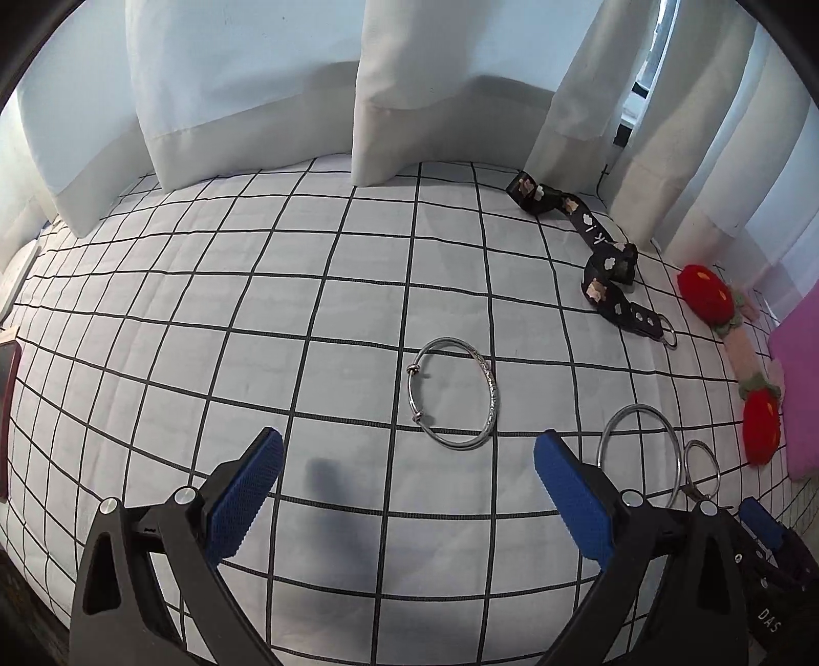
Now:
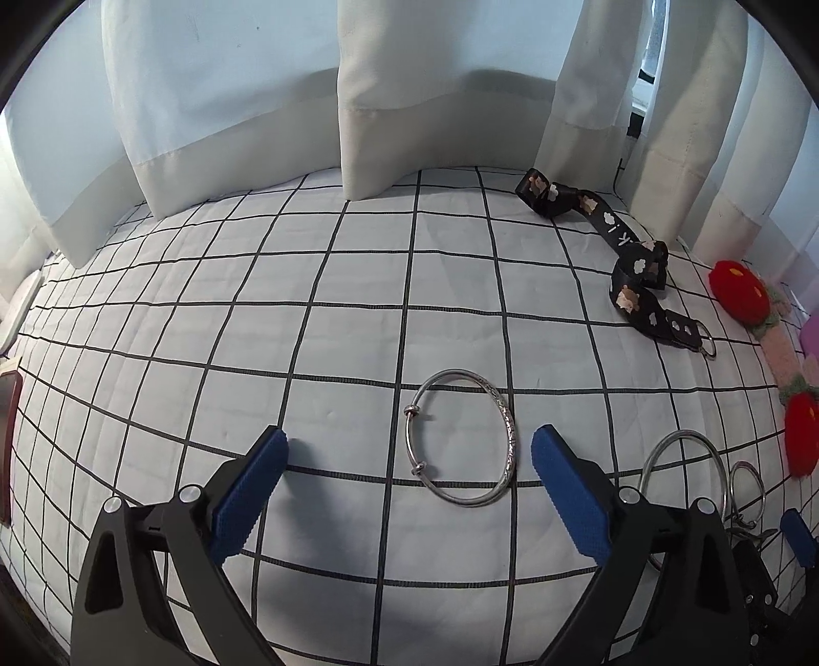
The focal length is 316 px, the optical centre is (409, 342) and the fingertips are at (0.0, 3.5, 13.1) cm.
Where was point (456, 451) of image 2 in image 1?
[449, 403]
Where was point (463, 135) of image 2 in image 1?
[463, 133]
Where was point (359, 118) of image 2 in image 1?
[373, 114]
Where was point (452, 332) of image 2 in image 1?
[446, 307]
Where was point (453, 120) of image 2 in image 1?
[456, 119]
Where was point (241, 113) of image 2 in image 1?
[260, 97]
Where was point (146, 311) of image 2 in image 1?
[161, 279]
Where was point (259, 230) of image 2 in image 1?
[272, 208]
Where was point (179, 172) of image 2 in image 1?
[193, 148]
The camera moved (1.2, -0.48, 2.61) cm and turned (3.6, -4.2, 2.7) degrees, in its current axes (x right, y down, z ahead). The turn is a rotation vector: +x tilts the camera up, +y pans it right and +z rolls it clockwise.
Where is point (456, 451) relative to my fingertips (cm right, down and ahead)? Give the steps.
Match in image 1: (449, 403)
Lens distortion: too large to triangulate
Depth ≈ 11.1 cm
Right of the camera ≈ 1.8 cm
Down from the camera ≈ 4.0 cm
Offset = (right, down, depth) - fingertips = (1.8, 4.0, 11.1) - (0.0, 3.5, 13.1) = (1.8, 0.5, -2.0) cm
Between the fingers? yes
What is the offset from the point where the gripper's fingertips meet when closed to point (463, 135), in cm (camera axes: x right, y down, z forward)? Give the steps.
Match in image 1: (463, 133)
Lens distortion: too large to triangulate
Depth ≈ 20.2 cm
Right of the camera ≈ 4.1 cm
Down from the camera ≈ -15.8 cm
Offset = (right, down, depth) - fingertips = (4.1, -15.8, 20.2) - (0.0, 3.5, 13.1) = (4.1, -19.3, 7.1) cm
Between the fingers? no
